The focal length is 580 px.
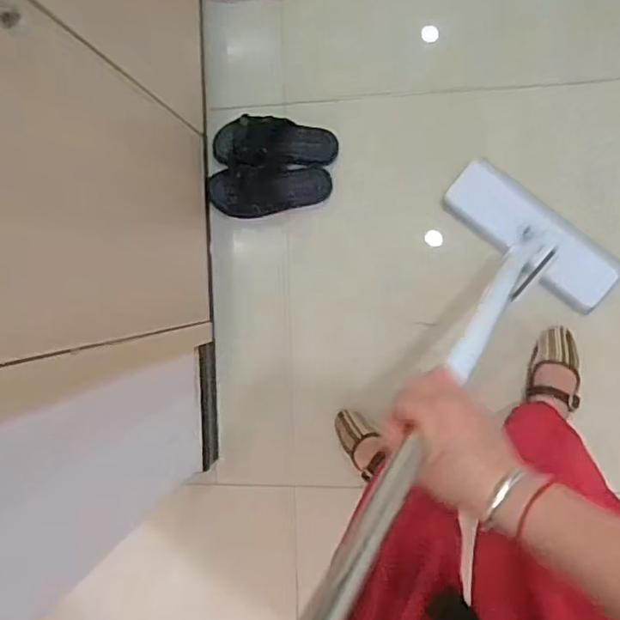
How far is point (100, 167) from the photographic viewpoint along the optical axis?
747 mm

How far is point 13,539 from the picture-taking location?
0.599m

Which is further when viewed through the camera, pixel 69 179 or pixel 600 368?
pixel 600 368

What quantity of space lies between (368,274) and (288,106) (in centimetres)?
37.1

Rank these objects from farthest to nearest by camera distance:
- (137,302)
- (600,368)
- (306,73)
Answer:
(306,73) > (600,368) > (137,302)

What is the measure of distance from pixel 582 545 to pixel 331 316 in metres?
0.894

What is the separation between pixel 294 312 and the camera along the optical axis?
4.040 ft

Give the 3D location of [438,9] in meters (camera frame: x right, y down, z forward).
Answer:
(0.272, -0.637, 1.237)

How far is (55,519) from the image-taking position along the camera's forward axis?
0.656m

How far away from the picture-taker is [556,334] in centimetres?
111.6

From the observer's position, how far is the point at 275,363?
4.062 ft

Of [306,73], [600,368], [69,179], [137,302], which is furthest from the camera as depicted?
[306,73]

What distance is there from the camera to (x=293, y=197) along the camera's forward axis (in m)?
1.190

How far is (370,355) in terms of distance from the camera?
1223mm

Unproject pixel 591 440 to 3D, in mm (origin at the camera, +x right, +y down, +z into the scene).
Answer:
(531, 247, 1104)

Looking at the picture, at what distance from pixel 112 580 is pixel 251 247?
851 millimetres

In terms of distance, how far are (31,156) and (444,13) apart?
96.7 cm

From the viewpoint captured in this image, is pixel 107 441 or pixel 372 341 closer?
pixel 107 441

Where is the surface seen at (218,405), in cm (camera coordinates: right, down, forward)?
(-19.5, 20.5, 124.9)

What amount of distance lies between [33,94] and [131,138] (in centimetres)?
18.6

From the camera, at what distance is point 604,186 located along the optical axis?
1.093m

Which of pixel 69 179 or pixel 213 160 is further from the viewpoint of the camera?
pixel 213 160

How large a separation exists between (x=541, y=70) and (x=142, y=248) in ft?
3.118
